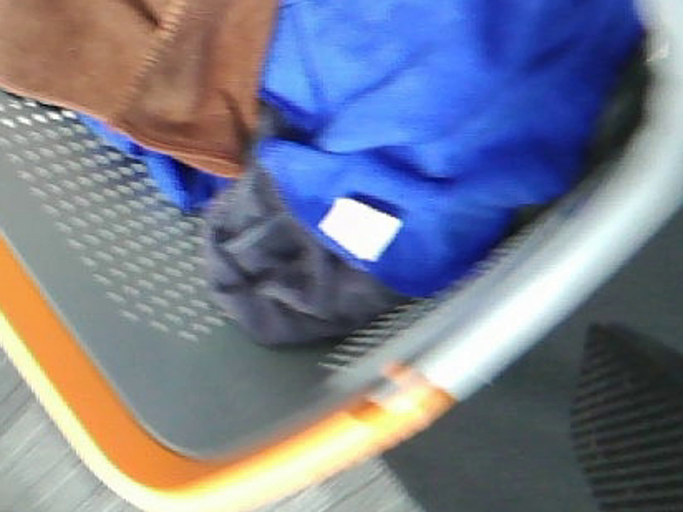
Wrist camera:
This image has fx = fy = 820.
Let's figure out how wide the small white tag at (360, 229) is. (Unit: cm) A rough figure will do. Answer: Probably around 3 centimetres.
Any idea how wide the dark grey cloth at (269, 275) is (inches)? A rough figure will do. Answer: Maybe 2 inches.
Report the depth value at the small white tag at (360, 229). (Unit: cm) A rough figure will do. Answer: 36 centimetres or so.
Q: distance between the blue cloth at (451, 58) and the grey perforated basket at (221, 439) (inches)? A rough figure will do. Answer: Somewhere around 7 inches.
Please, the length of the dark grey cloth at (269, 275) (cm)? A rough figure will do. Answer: It measures roughly 10 centimetres.
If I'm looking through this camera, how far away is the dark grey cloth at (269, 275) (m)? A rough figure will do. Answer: That's 0.39 metres.
